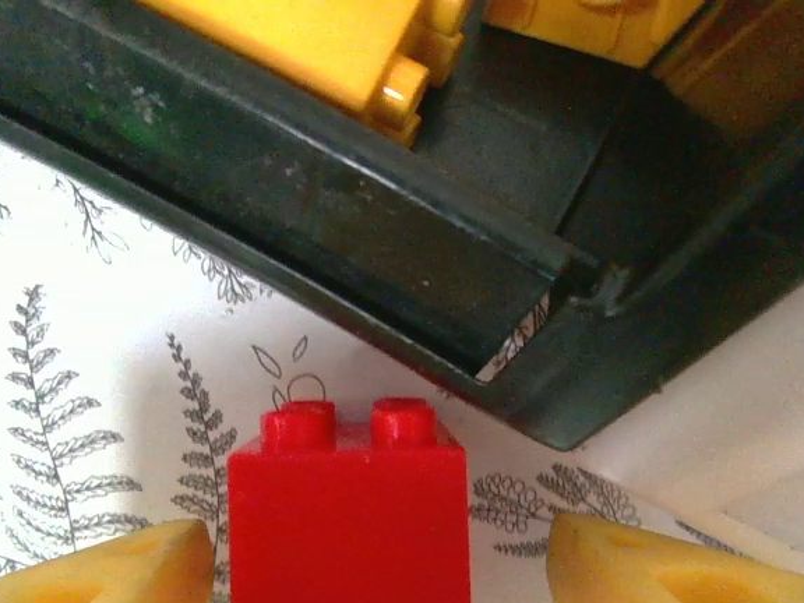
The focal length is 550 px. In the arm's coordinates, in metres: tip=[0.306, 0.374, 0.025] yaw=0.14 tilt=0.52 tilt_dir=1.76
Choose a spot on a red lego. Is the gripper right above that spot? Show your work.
Red lego: pixel (349, 526)
Spot straight below the gripper: (380, 542)
Offset right in the image ≈ -0.004 m
Offset up in the image ≈ 0.009 m
Image right, in the arm's axes = (cos(yaw), sin(yaw)) = (cos(0.14), sin(0.14)) = (0.990, 0.140)
Image up, in the arm's axes = (-sin(yaw), cos(yaw)) = (-0.140, 0.990)
Move = offset right · image right + offset up · image up = -0.004 · (0.990, 0.140) + 0.009 · (-0.140, 0.990) = (-0.005, 0.008) m
Goal = tip + move = (0.306, 0.374) + (-0.005, 0.008) = (0.301, 0.382) m
Distance to move = √((-0.005)² + 0.008²) = 0.009 m
Lined up (within 0.02 m)? 0.009 < 0.02, so yes
